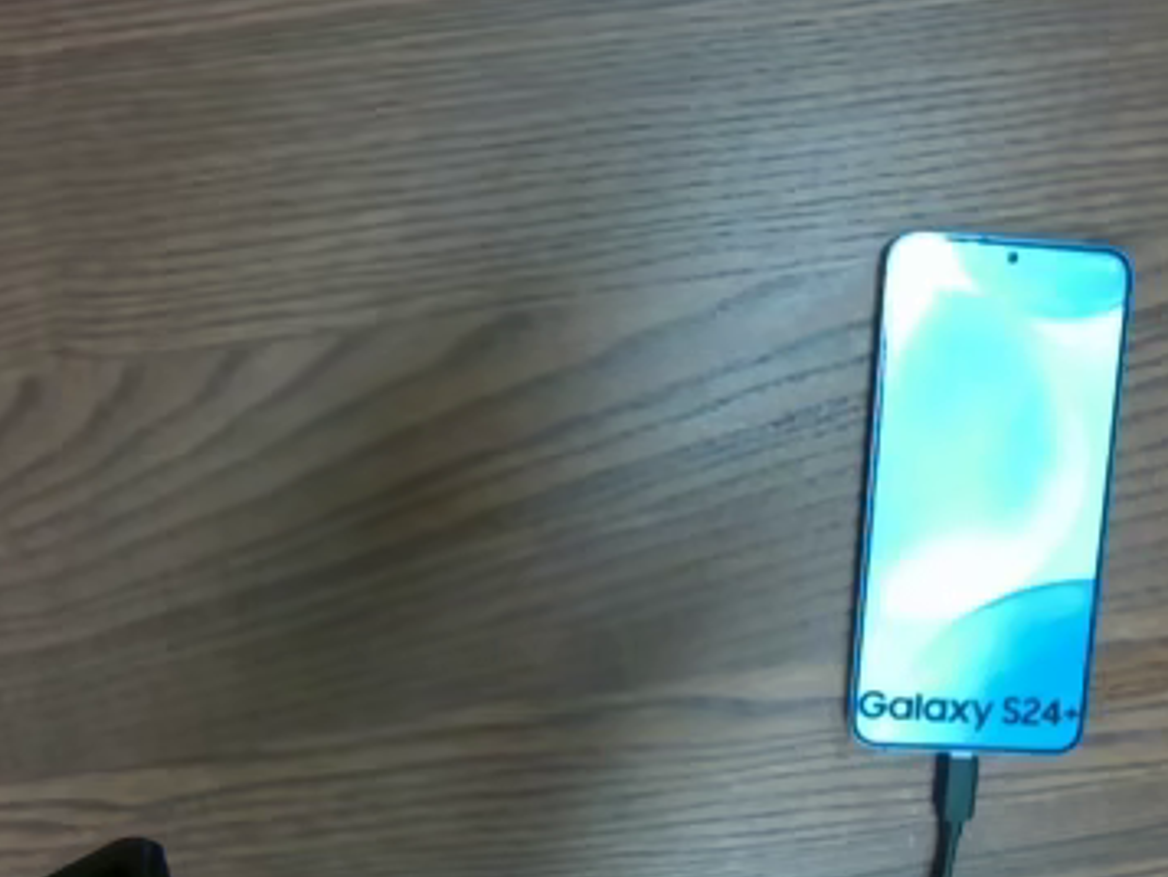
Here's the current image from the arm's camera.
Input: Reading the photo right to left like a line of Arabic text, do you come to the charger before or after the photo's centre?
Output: before
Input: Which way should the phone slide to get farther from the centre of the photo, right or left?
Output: right
